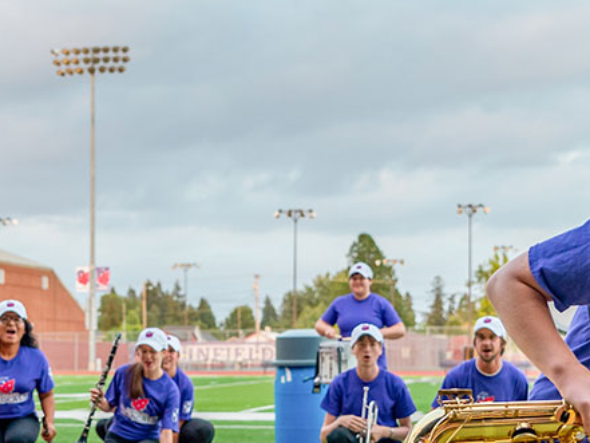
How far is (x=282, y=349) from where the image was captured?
1324 cm

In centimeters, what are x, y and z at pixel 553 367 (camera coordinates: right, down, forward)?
(61, 35, 278)

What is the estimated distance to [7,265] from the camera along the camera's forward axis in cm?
7894

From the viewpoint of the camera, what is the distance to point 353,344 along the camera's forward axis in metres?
10.1

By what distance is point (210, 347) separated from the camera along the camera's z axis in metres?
53.8

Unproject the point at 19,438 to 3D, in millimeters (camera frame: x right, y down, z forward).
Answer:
(-2469, 1940, 10308)

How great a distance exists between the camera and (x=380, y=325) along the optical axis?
39.9 ft

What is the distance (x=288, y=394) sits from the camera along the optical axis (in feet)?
44.8

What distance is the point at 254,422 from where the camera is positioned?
20.4 meters

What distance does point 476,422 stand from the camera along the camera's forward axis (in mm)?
2934

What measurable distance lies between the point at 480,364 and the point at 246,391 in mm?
23671

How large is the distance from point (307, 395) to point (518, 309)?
1090 cm

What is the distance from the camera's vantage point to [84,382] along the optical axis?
40070mm

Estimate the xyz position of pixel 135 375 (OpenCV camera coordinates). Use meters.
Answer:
(-1.44, 1.40, 10.53)
